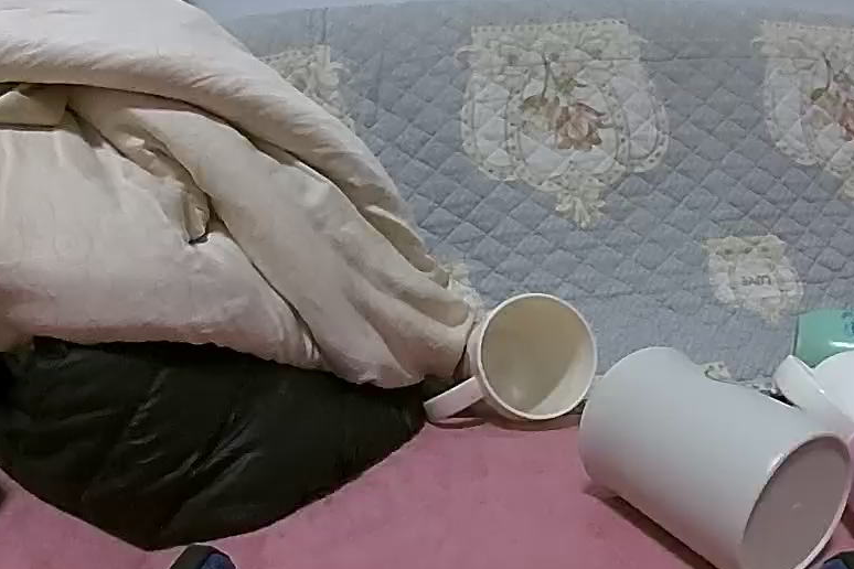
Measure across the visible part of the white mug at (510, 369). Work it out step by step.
Physical size ~ 8.0 cm
Opposite edges: (510, 298), (510, 419)
Apparent size = 419 - 298 = 121 px
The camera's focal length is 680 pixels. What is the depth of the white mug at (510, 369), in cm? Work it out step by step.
Distance = focal length * physical size / apparent size = 680 * 8.0 / 121 = 45.0 cm
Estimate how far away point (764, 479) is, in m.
0.243
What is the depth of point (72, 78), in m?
0.283
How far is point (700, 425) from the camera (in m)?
0.279
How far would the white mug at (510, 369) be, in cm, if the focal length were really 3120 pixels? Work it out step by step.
Distance = focal length * physical size / apparent size = 3120 * 8.0 / 121 = 206.3 cm
